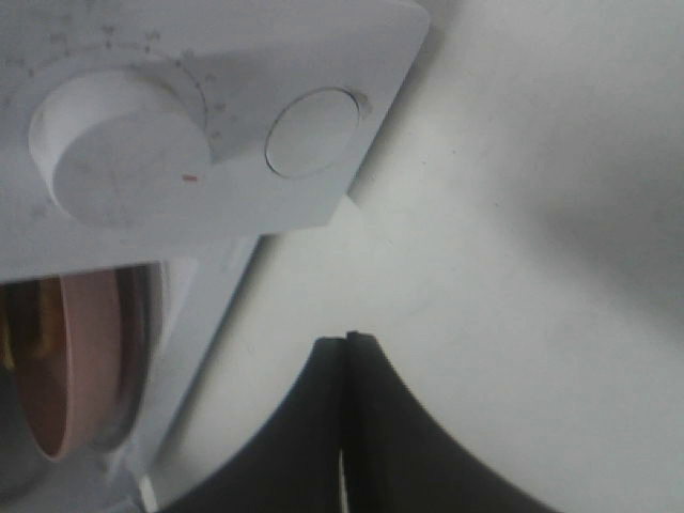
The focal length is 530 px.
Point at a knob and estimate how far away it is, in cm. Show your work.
Pixel: (114, 141)
Opposite edges: (46, 182), (186, 112)
Apparent size = sqrt((186 - 46)^2 + (182 - 112)^2) = 157 px
Physical size: about 3.3 cm
Depth = focal length * physical size / apparent size = 530 * 3.3 / 157 = 11.1 cm
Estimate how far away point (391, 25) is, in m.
0.160
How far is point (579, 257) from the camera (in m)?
0.157
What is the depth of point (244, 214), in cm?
18.1
